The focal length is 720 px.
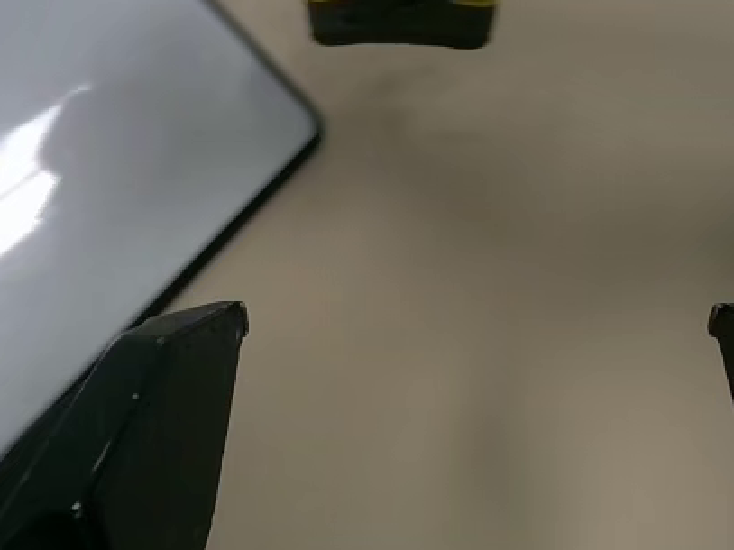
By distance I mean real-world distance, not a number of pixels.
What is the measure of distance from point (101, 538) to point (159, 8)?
225mm

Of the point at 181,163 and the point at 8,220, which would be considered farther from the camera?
the point at 181,163

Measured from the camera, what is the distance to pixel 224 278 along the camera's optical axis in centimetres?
22.5

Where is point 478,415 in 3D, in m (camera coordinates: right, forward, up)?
(0.030, 0.186, -0.037)

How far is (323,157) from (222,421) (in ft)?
0.607

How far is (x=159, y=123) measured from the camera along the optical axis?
23.2cm

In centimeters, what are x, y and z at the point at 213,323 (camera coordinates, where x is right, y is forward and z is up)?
(-1.9, 9.1, -0.6)

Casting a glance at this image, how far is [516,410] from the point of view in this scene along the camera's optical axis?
7.35 inches

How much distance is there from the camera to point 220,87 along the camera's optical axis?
9.90 inches

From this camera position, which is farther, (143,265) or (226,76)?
(226,76)

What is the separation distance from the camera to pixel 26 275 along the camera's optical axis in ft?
0.625

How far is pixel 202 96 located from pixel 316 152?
0.153ft

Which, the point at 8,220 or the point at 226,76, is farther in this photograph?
the point at 226,76

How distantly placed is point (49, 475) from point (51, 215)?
0.154m

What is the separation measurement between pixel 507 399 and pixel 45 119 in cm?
15.3

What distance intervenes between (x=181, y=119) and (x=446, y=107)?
10.9 cm

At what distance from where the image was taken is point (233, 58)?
0.260 meters

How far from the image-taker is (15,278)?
18.8 centimetres

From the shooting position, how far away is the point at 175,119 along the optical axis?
0.775 ft

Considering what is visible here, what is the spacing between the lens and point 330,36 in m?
0.248

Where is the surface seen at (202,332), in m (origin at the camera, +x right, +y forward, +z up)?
(-0.019, 0.086, -0.007)
